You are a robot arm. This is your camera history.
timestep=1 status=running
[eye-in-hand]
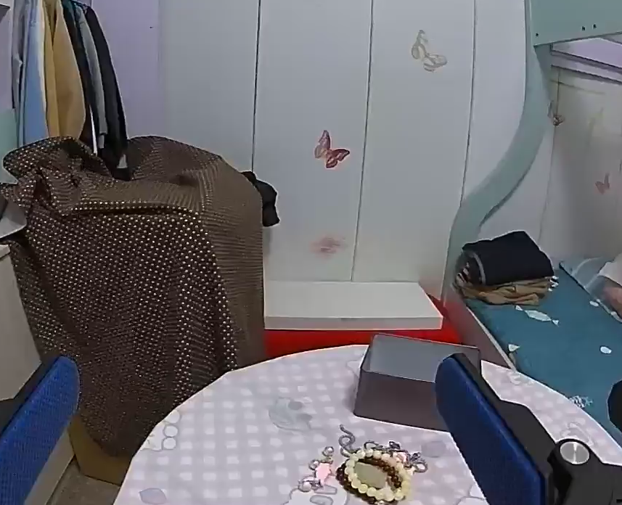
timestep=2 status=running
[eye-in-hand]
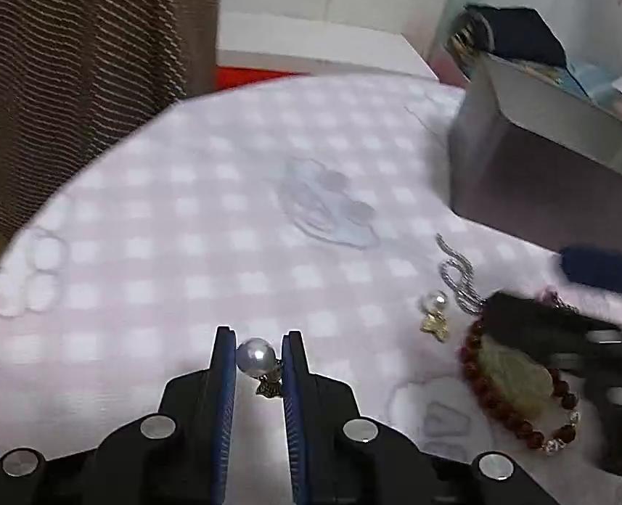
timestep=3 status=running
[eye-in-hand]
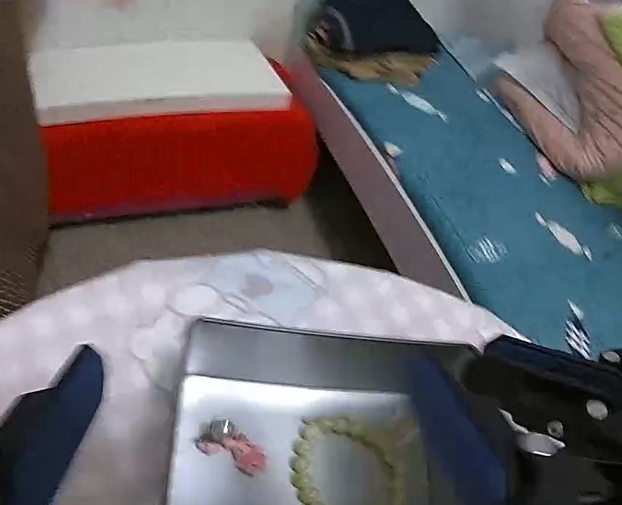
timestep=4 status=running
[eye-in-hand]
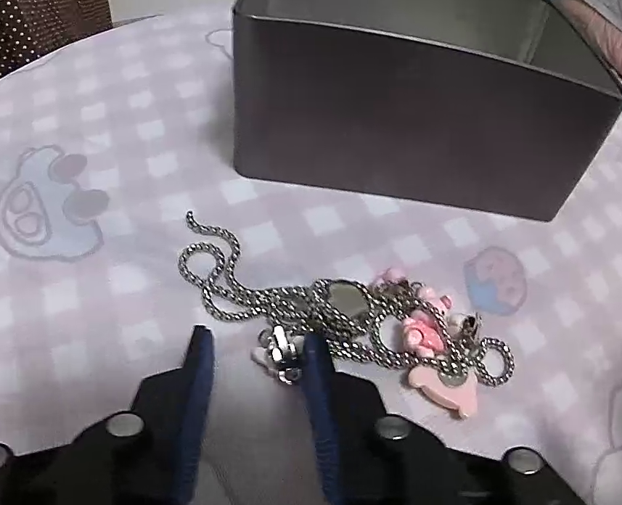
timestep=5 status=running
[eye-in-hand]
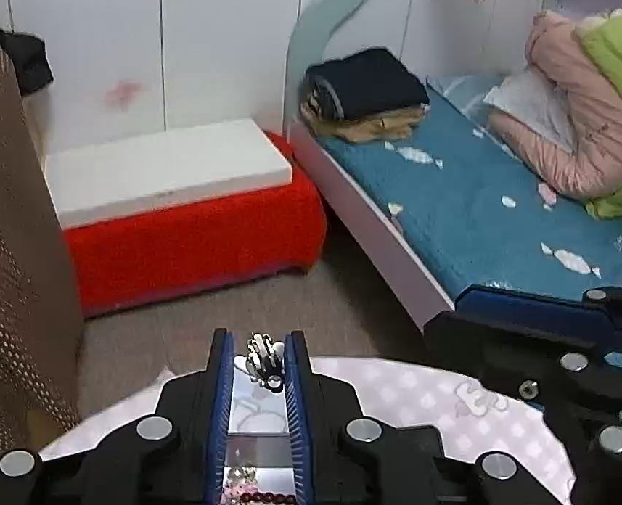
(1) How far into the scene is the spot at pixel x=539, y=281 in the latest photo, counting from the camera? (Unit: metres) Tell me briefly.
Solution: Looks like 0.87 m.
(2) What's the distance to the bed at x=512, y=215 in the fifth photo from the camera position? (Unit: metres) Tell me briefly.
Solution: Roughly 1.03 m.
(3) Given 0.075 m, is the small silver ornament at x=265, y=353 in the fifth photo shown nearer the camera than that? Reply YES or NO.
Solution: NO
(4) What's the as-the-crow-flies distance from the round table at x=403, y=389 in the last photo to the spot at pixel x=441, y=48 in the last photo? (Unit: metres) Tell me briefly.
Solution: ~1.42 m
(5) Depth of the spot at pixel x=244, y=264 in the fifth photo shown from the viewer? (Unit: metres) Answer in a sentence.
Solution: I'd estimate 1.22 m.
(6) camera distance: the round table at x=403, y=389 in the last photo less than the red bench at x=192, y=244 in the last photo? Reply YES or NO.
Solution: YES
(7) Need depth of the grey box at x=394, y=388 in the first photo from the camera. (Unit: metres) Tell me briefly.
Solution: 0.48 m, roughly.
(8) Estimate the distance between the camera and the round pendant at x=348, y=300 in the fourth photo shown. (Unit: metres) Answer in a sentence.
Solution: It's about 0.14 m away.
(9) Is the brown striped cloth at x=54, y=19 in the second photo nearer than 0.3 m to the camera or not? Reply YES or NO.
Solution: NO
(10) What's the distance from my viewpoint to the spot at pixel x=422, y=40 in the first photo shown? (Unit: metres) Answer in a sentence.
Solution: I'd say 1.44 m.
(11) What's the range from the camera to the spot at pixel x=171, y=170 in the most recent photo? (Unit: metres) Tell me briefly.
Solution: Depth: 1.07 m.
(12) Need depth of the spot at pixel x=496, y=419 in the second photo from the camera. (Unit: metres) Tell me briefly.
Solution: Depth: 0.17 m.
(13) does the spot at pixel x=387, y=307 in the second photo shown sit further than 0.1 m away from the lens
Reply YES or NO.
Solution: YES
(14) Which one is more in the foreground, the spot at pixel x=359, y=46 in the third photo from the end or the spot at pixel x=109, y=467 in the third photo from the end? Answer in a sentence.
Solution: I'd say the spot at pixel x=109, y=467 in the third photo from the end.
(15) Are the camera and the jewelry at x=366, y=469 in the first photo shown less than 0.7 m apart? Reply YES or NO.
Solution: YES
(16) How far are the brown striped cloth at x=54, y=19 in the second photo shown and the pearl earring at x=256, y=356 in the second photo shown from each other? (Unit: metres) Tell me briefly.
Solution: Close to 0.56 m.
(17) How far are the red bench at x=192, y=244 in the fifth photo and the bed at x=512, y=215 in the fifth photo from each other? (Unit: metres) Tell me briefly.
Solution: Looks like 0.81 m.
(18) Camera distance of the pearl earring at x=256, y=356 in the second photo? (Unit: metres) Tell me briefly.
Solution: Close to 0.12 m.
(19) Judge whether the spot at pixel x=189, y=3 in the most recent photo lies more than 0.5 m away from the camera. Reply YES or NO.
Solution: YES
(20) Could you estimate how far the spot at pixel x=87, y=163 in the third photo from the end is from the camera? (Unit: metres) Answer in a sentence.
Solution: The depth is 0.90 m.
